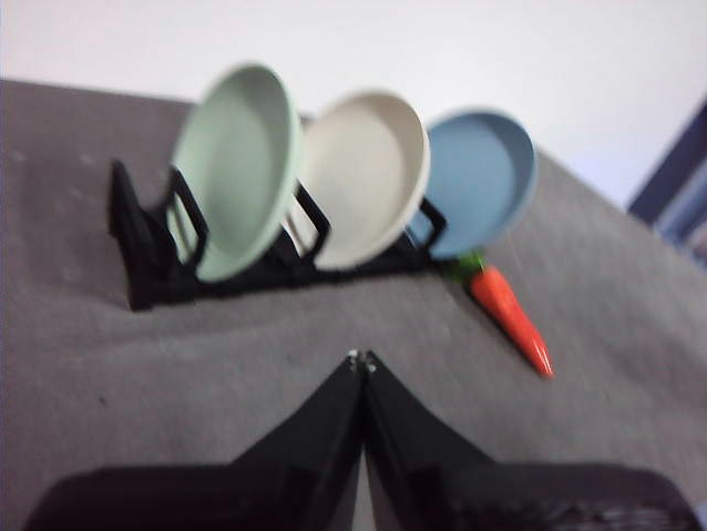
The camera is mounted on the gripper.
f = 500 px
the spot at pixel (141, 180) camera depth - 57.6 cm
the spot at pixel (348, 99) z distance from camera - 55.0 cm
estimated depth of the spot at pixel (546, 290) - 67.4 cm
